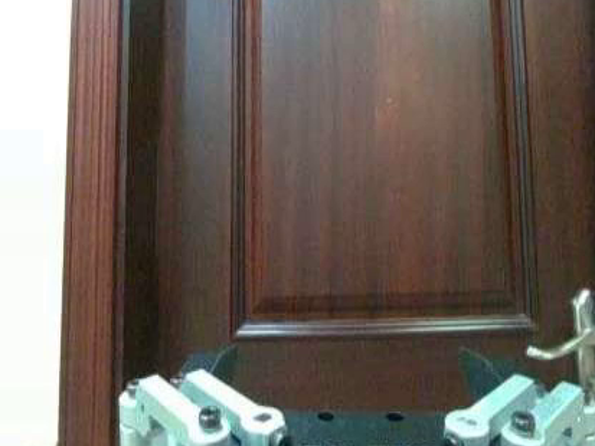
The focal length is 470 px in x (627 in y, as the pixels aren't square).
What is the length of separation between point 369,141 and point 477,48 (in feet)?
0.64

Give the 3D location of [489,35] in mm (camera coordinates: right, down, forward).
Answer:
(291, -214, 684)

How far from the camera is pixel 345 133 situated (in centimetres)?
70.1

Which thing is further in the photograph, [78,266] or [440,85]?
[440,85]

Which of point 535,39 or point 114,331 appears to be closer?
point 114,331

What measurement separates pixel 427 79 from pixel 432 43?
0.04 meters

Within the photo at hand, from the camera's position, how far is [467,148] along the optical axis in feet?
2.22

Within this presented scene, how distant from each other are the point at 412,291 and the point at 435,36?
29.2 cm

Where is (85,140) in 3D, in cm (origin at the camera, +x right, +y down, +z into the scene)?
(-27.0, -8.0, 61.3)

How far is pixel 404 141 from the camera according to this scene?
690 millimetres

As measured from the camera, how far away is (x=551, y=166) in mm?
659

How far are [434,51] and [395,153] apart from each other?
133 mm

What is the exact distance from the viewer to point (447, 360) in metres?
0.65

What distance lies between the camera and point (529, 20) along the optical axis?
677 mm

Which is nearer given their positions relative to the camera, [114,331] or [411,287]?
[114,331]

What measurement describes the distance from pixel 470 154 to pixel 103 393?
1.807 ft

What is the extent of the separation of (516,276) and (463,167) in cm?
14.0

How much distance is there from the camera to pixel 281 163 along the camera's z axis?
70.8 centimetres

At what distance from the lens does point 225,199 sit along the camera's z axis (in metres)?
0.71

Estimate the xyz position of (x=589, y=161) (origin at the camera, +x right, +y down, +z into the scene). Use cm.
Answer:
(42.6, -6.7, 65.1)

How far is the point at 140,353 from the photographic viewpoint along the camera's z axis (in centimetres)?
65.0
